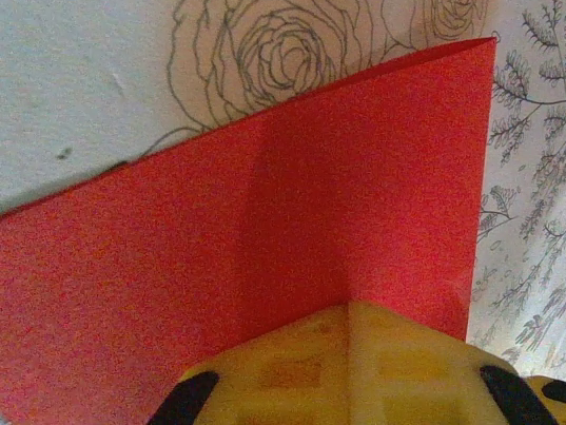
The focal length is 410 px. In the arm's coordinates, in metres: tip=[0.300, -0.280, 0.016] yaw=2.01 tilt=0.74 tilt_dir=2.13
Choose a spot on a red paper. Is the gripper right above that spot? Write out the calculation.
Red paper: at (335, 197)
Going straight down, the gripper lands at: (345, 320)
Error right in the image ≈ -0.005 m
Error up in the image ≈ 0.033 m
Image right, in the arm's axes = (cos(yaw), sin(yaw)) = (cos(2.01), sin(2.01)) = (-0.425, 0.905)
Image up, in the arm's axes = (-sin(yaw), cos(yaw)) = (-0.905, -0.425)
Move = error right * image right + error up * image up = -0.005 * (-0.425, 0.905) + 0.033 * (-0.905, -0.425) = (-0.028, -0.019) m
Target = tip + move = (0.300, -0.280) + (-0.028, -0.019) = (0.272, -0.299) m
Distance to move = sqrt((-0.028)^2 + (-0.019)^2) = 0.034 m
Lined up (within 0.02 m)? 0.034 >= 0.02, so no
